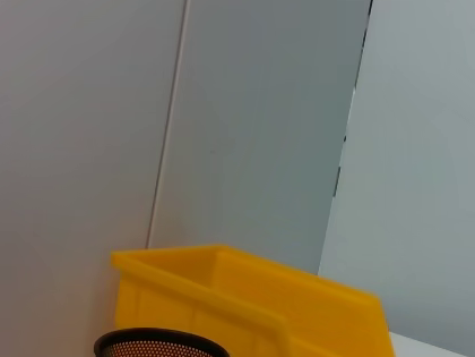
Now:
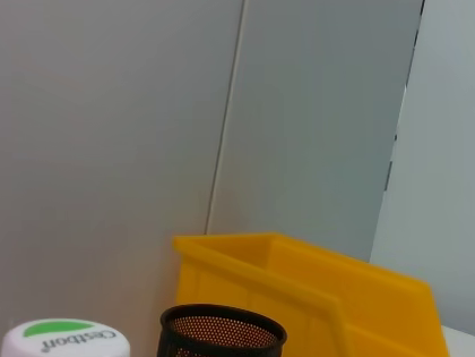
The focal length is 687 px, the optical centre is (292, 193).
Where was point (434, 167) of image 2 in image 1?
[383, 172]
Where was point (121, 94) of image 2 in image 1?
[52, 103]
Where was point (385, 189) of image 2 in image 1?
[333, 195]
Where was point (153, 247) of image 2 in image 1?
[90, 264]
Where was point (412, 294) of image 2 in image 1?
[361, 307]
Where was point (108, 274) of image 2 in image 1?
[40, 295]
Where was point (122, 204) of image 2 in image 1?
[55, 220]
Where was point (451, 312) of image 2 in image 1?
[401, 318]
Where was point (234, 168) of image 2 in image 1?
[177, 178]
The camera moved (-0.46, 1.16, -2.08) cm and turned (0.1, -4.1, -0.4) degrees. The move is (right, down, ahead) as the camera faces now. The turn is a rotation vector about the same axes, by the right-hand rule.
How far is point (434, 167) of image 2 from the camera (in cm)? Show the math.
Same point in image 1: (383, 172)
Lens distortion: small
Corrected for the turn = (383, 172) rotated by (-0.1, 4.1, 0.4) degrees = (434, 174)
Parallax in y = 174 - 167 = 7 px, too small to triangulate
Estimated depth ~ 97.1 cm
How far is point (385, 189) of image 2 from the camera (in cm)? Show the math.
Same point in image 1: (333, 195)
Lens distortion: small
Corrected for the turn = (333, 195) rotated by (-0.1, 4.1, 0.4) degrees = (383, 197)
Parallax in y = 197 - 189 = 8 px, too small to triangulate
Estimated depth ~ 99.5 cm
